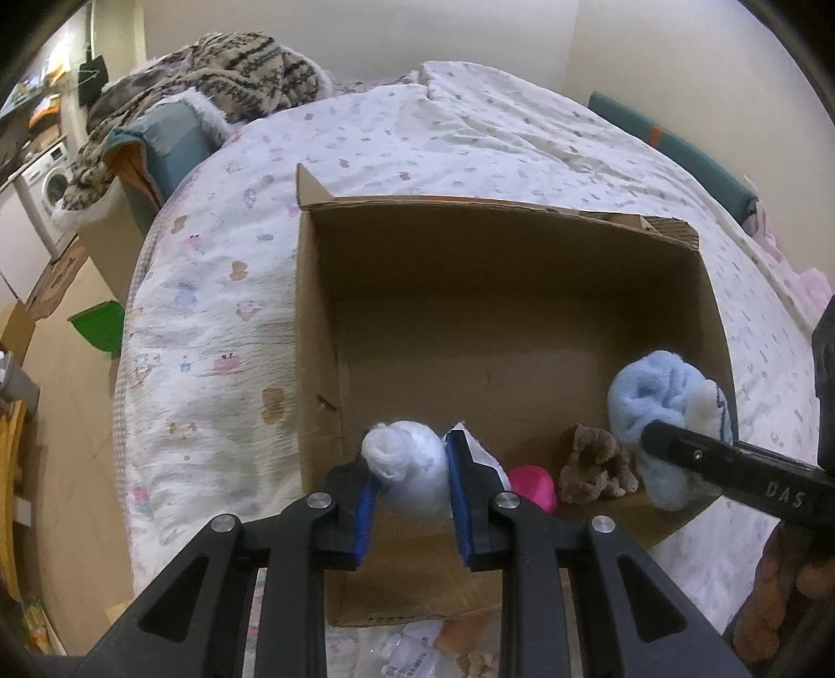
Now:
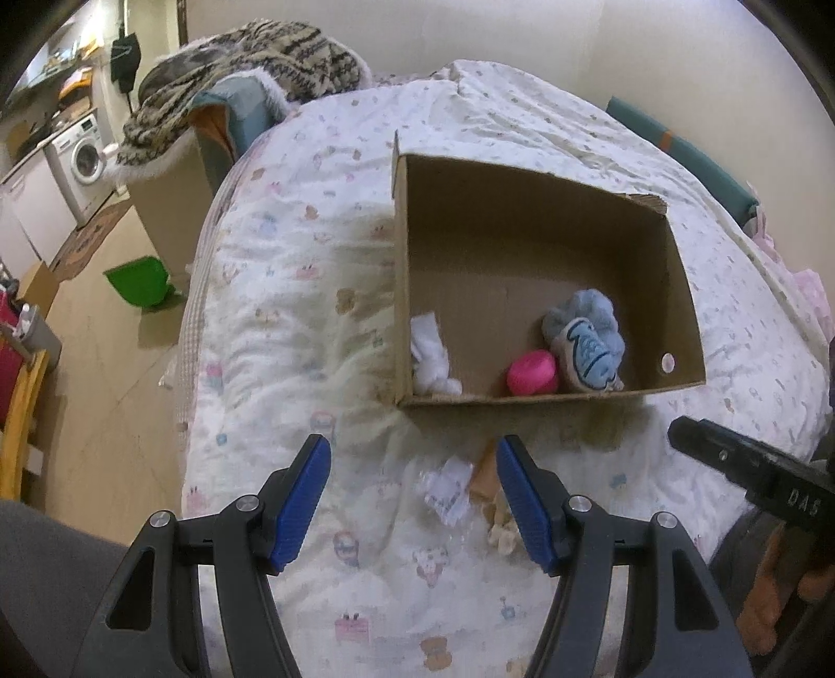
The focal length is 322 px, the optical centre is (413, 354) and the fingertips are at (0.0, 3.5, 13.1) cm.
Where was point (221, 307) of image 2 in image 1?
[137, 416]
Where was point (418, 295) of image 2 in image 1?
[365, 398]
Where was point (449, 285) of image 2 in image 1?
[408, 377]
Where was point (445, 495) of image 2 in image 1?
[407, 661]
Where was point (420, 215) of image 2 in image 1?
[352, 278]
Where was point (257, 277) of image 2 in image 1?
[171, 374]
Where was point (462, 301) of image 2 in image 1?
[428, 398]
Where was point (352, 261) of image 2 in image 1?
[281, 342]
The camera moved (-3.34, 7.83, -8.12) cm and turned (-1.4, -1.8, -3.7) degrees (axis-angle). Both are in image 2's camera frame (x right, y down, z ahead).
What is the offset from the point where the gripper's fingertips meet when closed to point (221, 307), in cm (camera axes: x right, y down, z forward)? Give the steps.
Match in image 1: (137, 416)
Lens distortion: too large to triangulate
Estimated depth ≈ 28.0 cm
Right of the camera ≈ -19.3 cm
Down from the camera ≈ -4.7 cm
From the fingertips = (right, down, depth) - fingertips = (-19.3, -4.7, 28.0) - (0.0, 3.5, 13.1) = (-19.3, -8.2, 14.9) cm
If I closed now, would that point be between the fingertips? no
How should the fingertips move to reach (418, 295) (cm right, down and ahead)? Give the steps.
Match in image 1: (365, 398)
Lens distortion: small
Without the rotation = (365, 398) rotated by (1.4, 1.8, 3.7) degrees = (373, 387)
Disparity in y = 387 - 295 = 92 px
Pixels from centre = 387 - 354 = 33 px
Depth = (focal length × move down - pixels from centre × move ahead) / disparity = (322 × 7.83 - 33 × (-8.12)) / 92 = (2521.26 - (-267.96)) / 92 = 2789.22 / 92 = 30.3 cm
Right of the camera = (x - centre x) × depth / focal length = (418 - 413) × 30.3 / 322 = 0.5 cm
Down from the camera = (y - centre y) × depth / focal length = (295 - 354) × 30.3 / 322 = -5.6 cm
From the fingertips = (right, down, depth) - fingertips = (0.5, -5.6, 30.3) - (0.0, 3.5, 13.1) = (0.5, -9.1, 17.2) cm
If I closed now, would that point be between the fingertips? no
